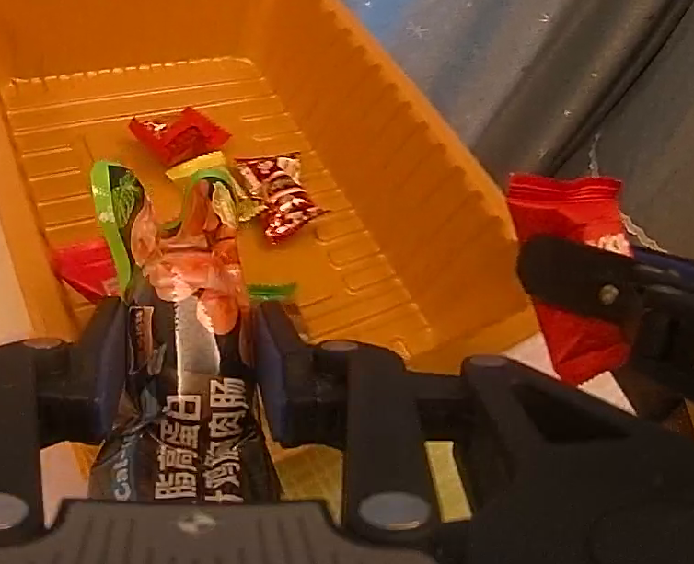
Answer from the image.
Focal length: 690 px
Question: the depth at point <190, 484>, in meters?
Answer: ~0.120 meters.

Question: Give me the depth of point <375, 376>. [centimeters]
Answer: ~9.9 centimeters.

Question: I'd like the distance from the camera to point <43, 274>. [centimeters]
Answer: ~20.9 centimeters.

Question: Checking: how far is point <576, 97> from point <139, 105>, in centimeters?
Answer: ~111.1 centimeters.

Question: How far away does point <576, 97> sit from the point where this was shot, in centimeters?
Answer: ~127.1 centimeters.

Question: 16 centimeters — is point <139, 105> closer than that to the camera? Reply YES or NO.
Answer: NO.

